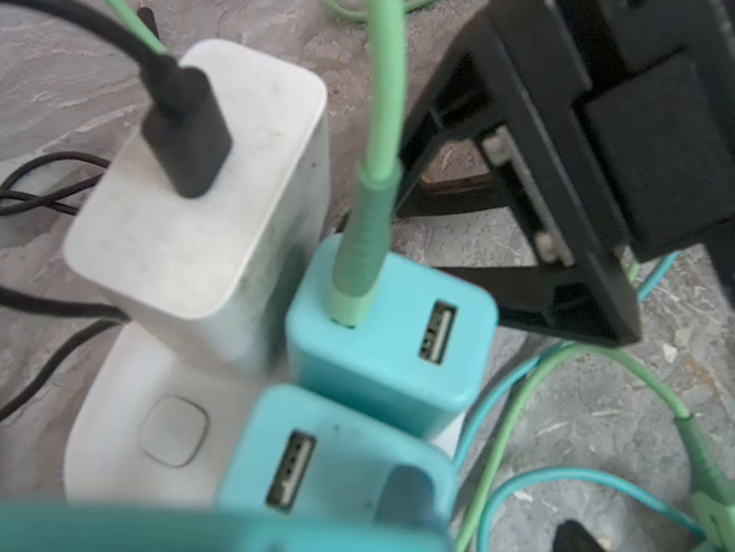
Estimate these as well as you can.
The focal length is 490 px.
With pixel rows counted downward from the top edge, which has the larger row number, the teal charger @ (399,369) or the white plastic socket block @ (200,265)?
the teal charger

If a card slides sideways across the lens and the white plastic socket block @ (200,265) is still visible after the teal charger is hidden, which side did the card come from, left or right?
right

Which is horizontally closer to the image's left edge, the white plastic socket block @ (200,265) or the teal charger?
the white plastic socket block

